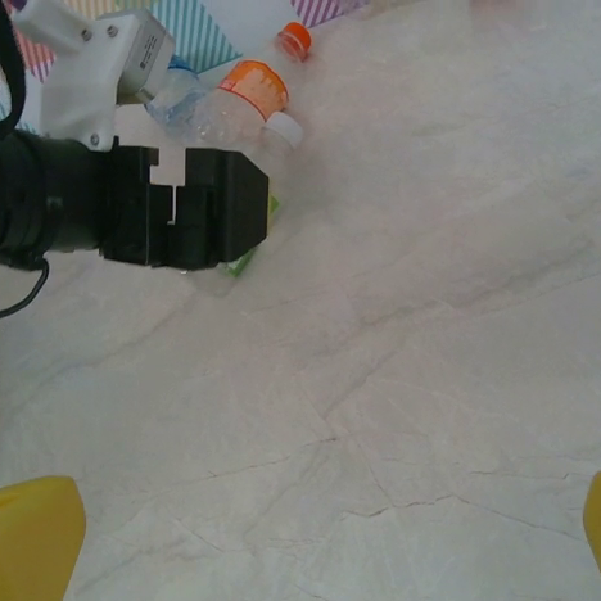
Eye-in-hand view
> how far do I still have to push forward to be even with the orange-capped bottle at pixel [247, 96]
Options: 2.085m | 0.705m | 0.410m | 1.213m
0.410m
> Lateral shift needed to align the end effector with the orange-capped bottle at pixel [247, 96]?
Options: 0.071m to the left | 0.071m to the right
0.071m to the left
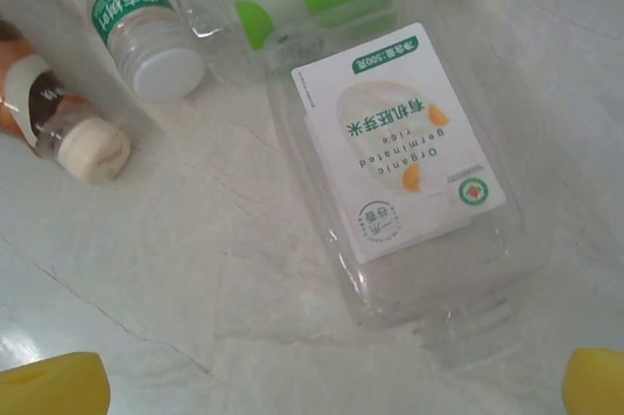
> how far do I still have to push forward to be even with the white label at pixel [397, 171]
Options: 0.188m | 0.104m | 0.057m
0.104m
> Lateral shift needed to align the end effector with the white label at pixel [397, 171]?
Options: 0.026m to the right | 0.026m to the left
0.026m to the right
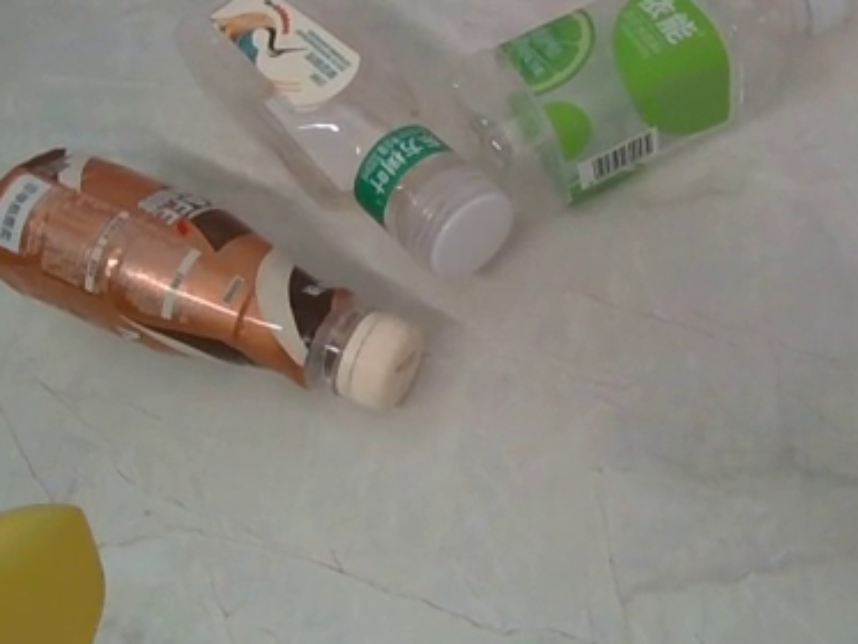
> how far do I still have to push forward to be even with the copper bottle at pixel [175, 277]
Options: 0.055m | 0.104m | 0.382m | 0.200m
0.200m
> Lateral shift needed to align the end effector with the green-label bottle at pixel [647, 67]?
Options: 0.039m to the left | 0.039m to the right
0.039m to the right
